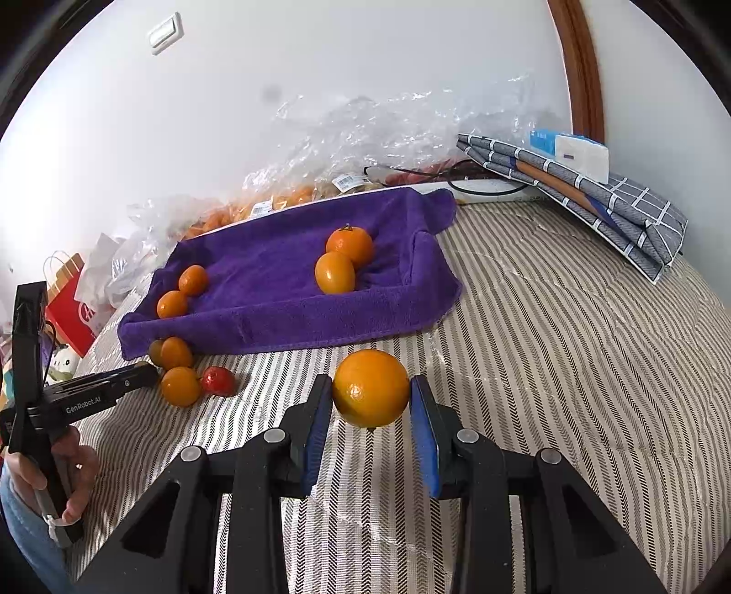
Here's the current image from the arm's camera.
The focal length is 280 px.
Estimate the camera's range to the point at (341,372). Answer: Its depth is about 11 cm.
How far is the point at (447,459) from where the picture was taken? Answer: About 7 cm.
Can you tell how far the point at (239,219) is from the camera? Answer: I'd estimate 45 cm.
Depth check: is the point at (221,108) in front of the point at (341,275) from the camera's point of view? True or false? Answer: False.
